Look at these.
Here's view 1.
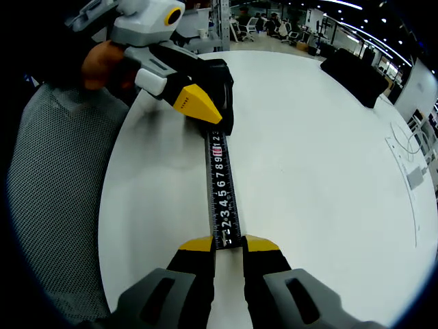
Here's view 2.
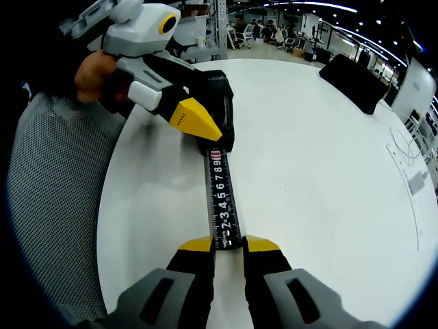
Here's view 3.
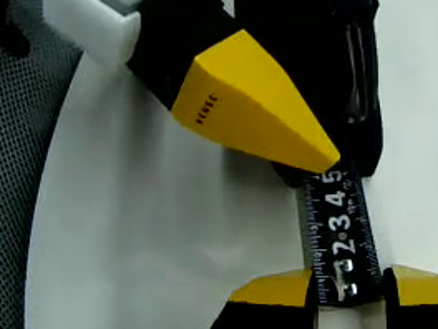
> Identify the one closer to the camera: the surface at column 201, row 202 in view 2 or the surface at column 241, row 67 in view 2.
surface at column 201, row 202 in view 2
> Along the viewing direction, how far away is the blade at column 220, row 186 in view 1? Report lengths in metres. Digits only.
0.136
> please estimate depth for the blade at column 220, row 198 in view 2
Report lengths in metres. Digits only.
0.131
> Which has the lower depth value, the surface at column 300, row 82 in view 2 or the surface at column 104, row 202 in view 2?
surface at column 104, row 202 in view 2
